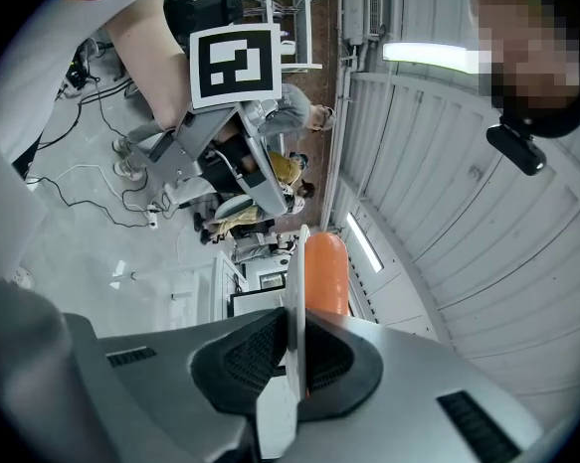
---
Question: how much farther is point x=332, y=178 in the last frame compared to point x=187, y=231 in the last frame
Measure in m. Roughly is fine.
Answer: 1.3 meters

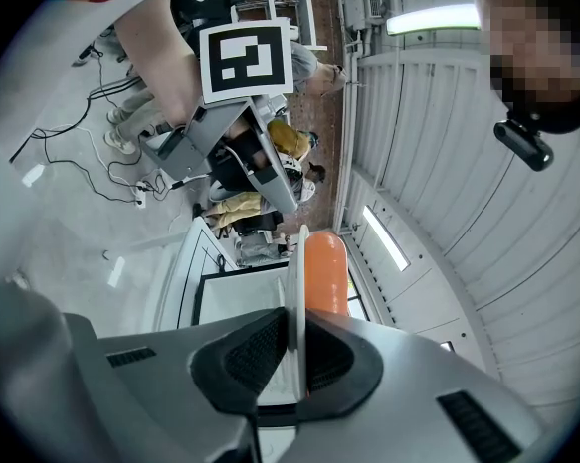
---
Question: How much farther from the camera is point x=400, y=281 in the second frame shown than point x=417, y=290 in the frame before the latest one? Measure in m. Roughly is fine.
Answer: 0.7 meters

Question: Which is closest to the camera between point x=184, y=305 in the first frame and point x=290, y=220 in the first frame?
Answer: point x=184, y=305 in the first frame

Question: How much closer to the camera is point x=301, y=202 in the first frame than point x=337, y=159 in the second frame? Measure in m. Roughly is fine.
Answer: 1.0 meters

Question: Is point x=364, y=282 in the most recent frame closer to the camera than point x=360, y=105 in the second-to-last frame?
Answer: no

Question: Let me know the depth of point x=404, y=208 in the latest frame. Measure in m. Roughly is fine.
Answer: 1.9 meters

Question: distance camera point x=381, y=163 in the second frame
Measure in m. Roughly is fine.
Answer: 2.0 meters

